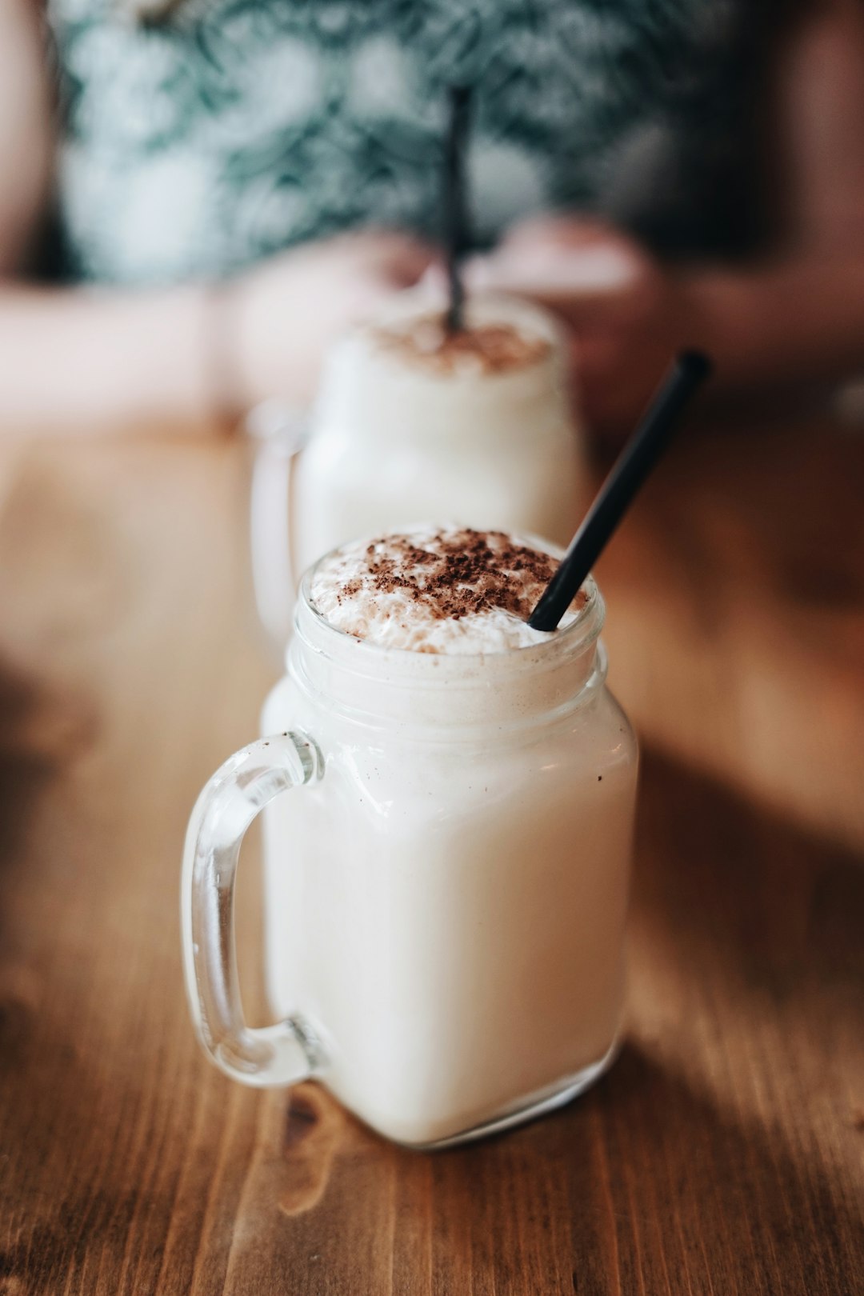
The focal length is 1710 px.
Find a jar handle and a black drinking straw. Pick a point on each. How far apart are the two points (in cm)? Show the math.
Jar handle: pixel (218, 914), depth: about 39.6 cm
Black drinking straw: pixel (622, 486), depth: about 37.4 cm
Difference across the image: about 13.3 cm
Depth difference = 39.6 - 37.4 = 2.2 cm
Total distance = sqrt(difference across the image^2 + depth difference^2) = sqrt(13.3^2 + 2.2^2) = 13.5 cm
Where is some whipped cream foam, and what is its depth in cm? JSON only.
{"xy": [437, 591], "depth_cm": 39.4}
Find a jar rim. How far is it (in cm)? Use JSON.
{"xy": [462, 662], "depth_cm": 37.7}
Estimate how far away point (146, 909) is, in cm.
48.5
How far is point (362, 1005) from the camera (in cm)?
40.7
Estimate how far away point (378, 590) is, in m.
0.397
